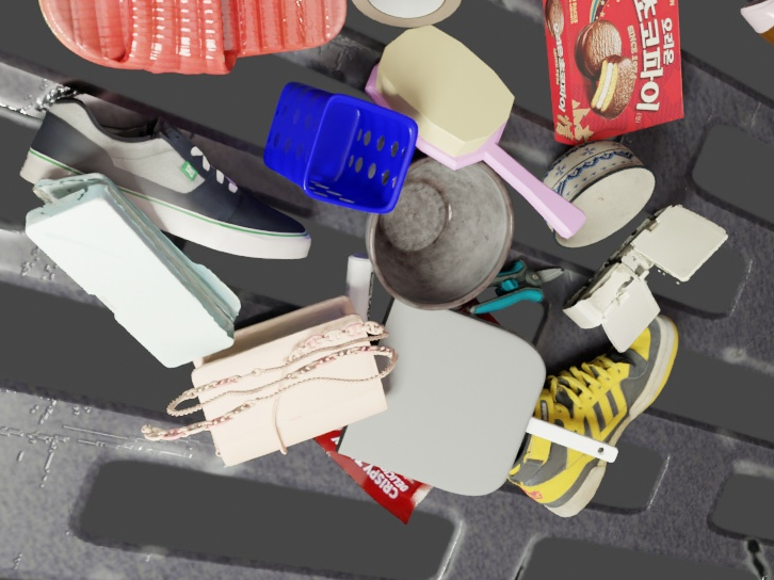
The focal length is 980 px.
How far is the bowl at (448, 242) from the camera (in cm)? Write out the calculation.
Edges: (430, 157), (430, 310)
Physical size ≈ 14.0 cm
Size in the image = 310 - 157 = 153 px
Depth = focal length × physical size / size in the image = 980 × 14.0 / 153 = 89.7 cm
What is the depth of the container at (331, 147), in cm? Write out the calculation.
Edges: (269, 128), (408, 171)
Physical size ≈ 12.0 cm
Size in the image = √((408 - 269)² + (171 - 128)²) = 145 px
Depth = focal length × physical size / size in the image = 980 × 12.0 / 145 = 81.1 cm
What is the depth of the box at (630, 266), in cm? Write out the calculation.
Edges: (694, 211), (587, 329)
Physical size ≈ 15.5 cm
Size in the image = √((694 - 587)² + (329 - 211)²) = 159 px
Depth = focal length × physical size / size in the image = 980 × 15.5 / 159 = 95.5 cm
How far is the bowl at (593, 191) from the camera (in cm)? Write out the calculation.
Edges: (543, 182), (655, 182)
Physical size ≈ 11.0 cm
Size in the image = 655 - 543 = 112 px
Depth = focal length × physical size / size in the image = 980 × 11.0 / 112 = 96.2 cm
